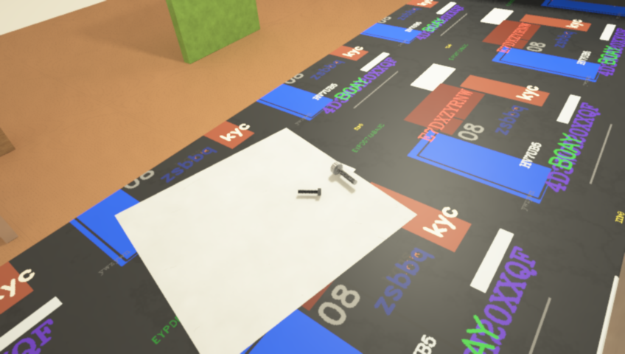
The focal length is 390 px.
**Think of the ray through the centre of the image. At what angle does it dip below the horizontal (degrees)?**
41

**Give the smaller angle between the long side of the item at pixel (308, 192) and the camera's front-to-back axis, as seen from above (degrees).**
81

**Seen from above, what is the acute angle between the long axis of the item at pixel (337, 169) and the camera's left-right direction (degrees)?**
54

